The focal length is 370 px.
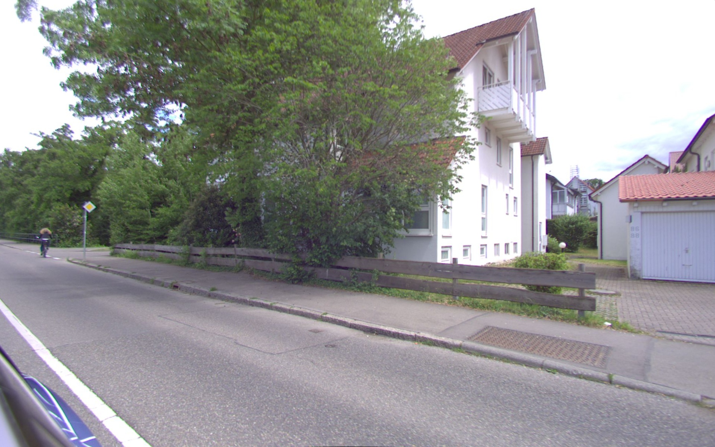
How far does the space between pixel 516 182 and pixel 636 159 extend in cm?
702

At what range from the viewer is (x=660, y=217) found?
11.8 m

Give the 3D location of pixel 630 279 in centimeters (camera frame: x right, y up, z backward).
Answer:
(876, -174, -1169)

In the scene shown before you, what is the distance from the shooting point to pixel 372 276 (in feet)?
28.2

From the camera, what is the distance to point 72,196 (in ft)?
140

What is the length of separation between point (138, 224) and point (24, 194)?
33.9m

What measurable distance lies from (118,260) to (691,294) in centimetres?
2194

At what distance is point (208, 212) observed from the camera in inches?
669

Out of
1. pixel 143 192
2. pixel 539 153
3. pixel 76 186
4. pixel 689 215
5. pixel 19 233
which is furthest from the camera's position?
pixel 19 233

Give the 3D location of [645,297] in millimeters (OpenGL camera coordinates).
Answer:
(6808, -1694, -8615)

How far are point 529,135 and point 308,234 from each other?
15.5m

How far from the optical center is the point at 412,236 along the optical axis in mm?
13212

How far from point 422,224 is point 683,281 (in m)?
7.86

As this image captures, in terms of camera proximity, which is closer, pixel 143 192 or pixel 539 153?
pixel 143 192

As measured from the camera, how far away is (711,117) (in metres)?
14.5

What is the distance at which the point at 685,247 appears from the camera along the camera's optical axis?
11.4 m

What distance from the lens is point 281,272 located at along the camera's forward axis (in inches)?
447

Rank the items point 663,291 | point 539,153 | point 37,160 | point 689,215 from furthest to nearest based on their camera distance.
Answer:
point 37,160 → point 539,153 → point 689,215 → point 663,291

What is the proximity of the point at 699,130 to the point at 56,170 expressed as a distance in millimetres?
54852

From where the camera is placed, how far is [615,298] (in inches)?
337

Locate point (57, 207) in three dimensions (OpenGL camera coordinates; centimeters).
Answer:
(-2843, 140, -3589)

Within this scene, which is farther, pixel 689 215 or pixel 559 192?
pixel 559 192
